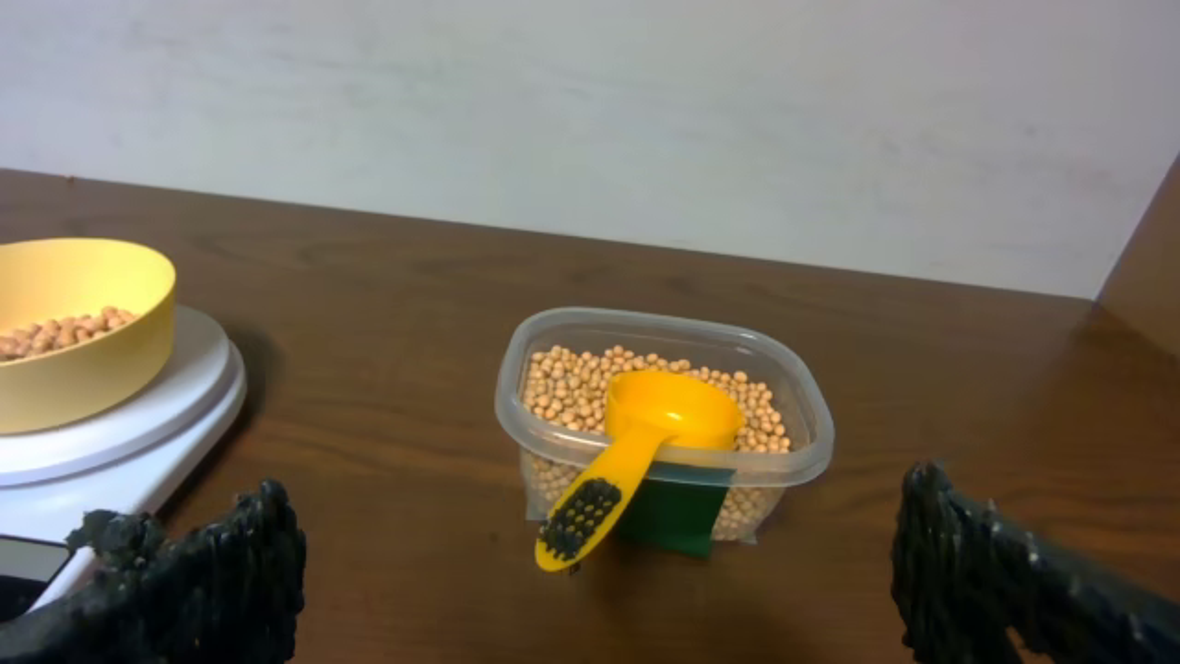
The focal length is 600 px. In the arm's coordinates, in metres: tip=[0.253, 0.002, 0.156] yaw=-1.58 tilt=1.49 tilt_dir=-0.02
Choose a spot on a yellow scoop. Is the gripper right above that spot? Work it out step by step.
Yellow scoop: pixel (670, 408)
Going straight down, the gripper lands: below the image
Error right in the image ≈ 0.054 m
Error up in the image ≈ 0.188 m
Image right, in the arm's axes = (cos(yaw), sin(yaw)) = (cos(-1.58), sin(-1.58)) = (-0.009, -1.000)
Image up, in the arm's axes = (-sin(yaw), cos(yaw)) = (1.000, -0.009)
Move = error right × image right + error up × image up = 0.054 × (-0.009, -1.000) + 0.188 × (1.000, -0.009) = (0.188, -0.056) m
New position = tip + move = (0.253, 0.002) + (0.188, -0.056) = (0.441, -0.054) m
Length of the move = √(0.188² + (-0.056)²) = 0.196 m
Lined up (within 0.02 m)? 0.196 ≥ 0.02, so no
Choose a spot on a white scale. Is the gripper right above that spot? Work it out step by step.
White scale: pixel (107, 462)
Going straight down, the gripper lands: below the image
Error right in the image ≈ -0.209 m
Error up in the image ≈ 0.141 m
Image right, in the arm's axes = (cos(yaw), sin(yaw)) = (cos(-1.58), sin(-1.58)) = (-0.009, -1.000)
Image up, in the arm's axes = (-sin(yaw), cos(yaw)) = (1.000, -0.009)
Move = error right × image right + error up × image up = -0.209 × (-0.009, -1.000) + 0.141 × (1.000, -0.009) = (0.143, 0.208) m
New position = tip + move = (0.253, 0.002) + (0.143, 0.208) = (0.396, 0.210) m
Length of the move = √(0.143² + 0.208²) = 0.252 m
Lined up (within 0.02 m)? 0.252 ≥ 0.02, so no
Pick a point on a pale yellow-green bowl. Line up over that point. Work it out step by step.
Pale yellow-green bowl: pixel (70, 275)
Going straight down, the gripper lands: below the image
Error right in the image ≈ -0.275 m
Error up in the image ≈ 0.229 m
Image right, in the arm's axes = (cos(yaw), sin(yaw)) = (cos(-1.58), sin(-1.58)) = (-0.009, -1.000)
Image up, in the arm's axes = (-sin(yaw), cos(yaw)) = (1.000, -0.009)
Move = error right × image right + error up × image up = -0.275 × (-0.009, -1.000) + 0.229 × (1.000, -0.009) = (0.231, 0.273) m
New position = tip + move = (0.253, 0.002) + (0.231, 0.273) = (0.484, 0.275) m
Length of the move = √(0.231² + 0.273²) = 0.358 m
Already lined up (within 0.02 m)? 0.358 ≥ 0.02, so no
